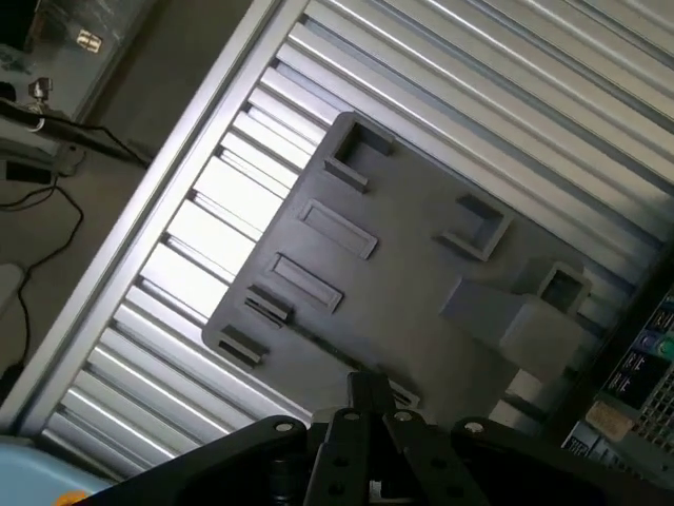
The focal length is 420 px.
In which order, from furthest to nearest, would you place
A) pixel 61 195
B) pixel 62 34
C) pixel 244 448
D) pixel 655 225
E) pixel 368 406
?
pixel 61 195, pixel 62 34, pixel 655 225, pixel 368 406, pixel 244 448

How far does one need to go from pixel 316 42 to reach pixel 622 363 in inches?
12.87

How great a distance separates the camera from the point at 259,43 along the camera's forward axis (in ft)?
1.052

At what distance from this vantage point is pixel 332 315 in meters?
0.310

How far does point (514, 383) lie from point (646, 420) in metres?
0.086

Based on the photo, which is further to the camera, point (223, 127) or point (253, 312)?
point (223, 127)

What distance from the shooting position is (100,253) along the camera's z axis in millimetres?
318

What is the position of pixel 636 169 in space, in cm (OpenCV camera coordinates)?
(22.9, -6.7, 31.2)

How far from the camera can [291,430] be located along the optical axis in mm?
98

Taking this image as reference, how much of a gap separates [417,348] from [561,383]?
0.383 feet

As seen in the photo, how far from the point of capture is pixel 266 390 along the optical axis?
0.321 meters

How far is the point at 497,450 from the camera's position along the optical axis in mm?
93

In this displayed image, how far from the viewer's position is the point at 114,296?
12.68 inches

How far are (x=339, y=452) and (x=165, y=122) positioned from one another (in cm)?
120.5

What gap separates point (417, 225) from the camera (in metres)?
0.307

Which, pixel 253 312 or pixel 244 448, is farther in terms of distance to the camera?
pixel 253 312

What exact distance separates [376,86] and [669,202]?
0.239m

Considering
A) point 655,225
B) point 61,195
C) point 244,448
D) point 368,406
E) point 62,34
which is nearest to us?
point 244,448

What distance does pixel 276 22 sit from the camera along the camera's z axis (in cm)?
31.7

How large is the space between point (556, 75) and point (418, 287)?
193mm

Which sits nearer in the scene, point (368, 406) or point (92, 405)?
point (368, 406)

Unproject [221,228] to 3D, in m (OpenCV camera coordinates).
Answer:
(-0.089, -0.023, 0.321)

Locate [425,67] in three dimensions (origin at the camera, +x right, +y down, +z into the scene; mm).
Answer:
(69, -146, 316)
